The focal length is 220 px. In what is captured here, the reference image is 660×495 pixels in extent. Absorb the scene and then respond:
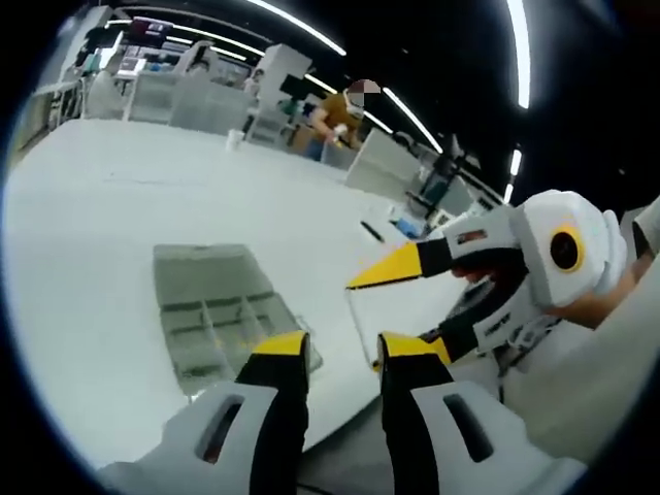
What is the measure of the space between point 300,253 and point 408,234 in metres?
0.704

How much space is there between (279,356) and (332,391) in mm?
220

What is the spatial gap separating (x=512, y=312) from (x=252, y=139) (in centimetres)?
299.6

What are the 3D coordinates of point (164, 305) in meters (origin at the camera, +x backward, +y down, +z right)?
(-0.174, 0.071, -0.190)

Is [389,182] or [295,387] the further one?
[389,182]

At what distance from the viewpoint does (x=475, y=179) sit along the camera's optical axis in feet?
15.506

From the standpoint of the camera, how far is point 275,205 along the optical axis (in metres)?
0.588

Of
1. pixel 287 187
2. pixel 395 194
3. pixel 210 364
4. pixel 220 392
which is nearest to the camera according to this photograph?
pixel 220 392

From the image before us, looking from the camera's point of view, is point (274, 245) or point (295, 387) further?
point (274, 245)

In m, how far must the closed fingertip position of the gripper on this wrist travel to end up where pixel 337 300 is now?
0.289

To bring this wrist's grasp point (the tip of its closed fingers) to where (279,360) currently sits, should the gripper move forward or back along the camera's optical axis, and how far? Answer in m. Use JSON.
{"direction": "back", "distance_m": 0.045}

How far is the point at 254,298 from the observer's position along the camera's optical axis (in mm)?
262

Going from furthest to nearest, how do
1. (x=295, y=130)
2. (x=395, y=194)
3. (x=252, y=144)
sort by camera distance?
(x=295, y=130) → (x=395, y=194) → (x=252, y=144)

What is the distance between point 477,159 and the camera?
4311mm

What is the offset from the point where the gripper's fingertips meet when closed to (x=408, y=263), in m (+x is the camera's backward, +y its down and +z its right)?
(-0.003, -0.037, 0.044)

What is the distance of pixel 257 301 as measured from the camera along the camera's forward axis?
268 mm

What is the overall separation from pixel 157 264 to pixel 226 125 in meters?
1.136

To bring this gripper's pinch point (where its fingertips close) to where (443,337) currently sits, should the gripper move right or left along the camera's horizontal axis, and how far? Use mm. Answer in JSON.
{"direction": "right", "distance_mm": 66}

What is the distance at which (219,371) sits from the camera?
18.7 centimetres

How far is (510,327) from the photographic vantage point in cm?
10.6

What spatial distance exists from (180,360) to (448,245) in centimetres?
28.2

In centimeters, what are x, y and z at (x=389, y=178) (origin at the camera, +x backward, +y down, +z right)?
(-144.5, -42.5, 34.3)

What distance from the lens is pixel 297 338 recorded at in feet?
0.321

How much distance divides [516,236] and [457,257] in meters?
0.054

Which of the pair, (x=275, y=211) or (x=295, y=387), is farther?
(x=275, y=211)

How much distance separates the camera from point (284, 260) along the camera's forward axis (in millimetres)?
421

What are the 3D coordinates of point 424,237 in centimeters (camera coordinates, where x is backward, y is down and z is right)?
(-113.4, -1.6, 46.3)
